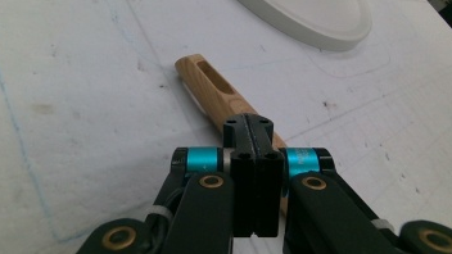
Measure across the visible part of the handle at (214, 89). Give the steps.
True size: about 1.6 cm
Edge pixels: (198, 101), (225, 81)
Apparent size = sqrt((225 - 198)^2 + (101 - 81)^2) = 34 px
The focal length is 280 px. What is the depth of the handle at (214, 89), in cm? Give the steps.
Depth = focal length * true size / apparent size = 280 * 1.6 / 34 = 13.2 cm
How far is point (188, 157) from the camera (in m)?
0.08
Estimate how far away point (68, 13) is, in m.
0.13
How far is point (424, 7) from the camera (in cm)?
48.6
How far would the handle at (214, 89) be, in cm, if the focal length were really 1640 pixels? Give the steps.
Depth = focal length * true size / apparent size = 1640 * 1.6 / 34 = 77.2 cm
